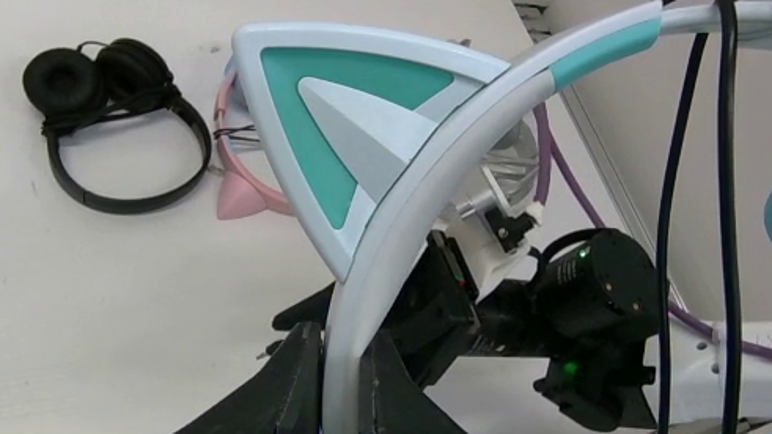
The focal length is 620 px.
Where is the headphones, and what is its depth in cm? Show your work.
Location: (76, 91)
Endpoints: (48, 148), (186, 101)
Span in the image = sqrt((186 - 48)^2 + (148 - 101)^2) = 146 px
Physical span: about 13.9 cm
Depth = focal length * physical span / span in the image = 620 * 13.9 / 146 = 59.0 cm
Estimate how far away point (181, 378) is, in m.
0.535
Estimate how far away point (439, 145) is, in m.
0.117
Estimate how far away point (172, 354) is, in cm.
54.0
